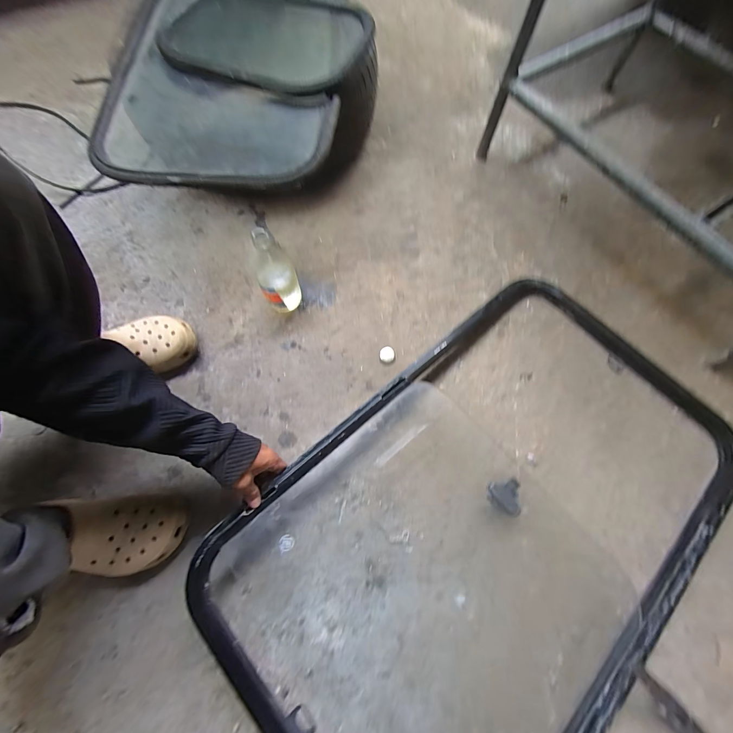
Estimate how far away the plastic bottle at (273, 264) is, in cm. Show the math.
Edges: (259, 225), (288, 312)
Actual span ≈ 15.8 cm
Span in the image = √((288 − 259)² + (312 − 225)²) = 92 px
Focal length ≈ 330 px
Depth = focal length × actual span / span in the image = 330 × 15.8 / 92 = 56.7 cm
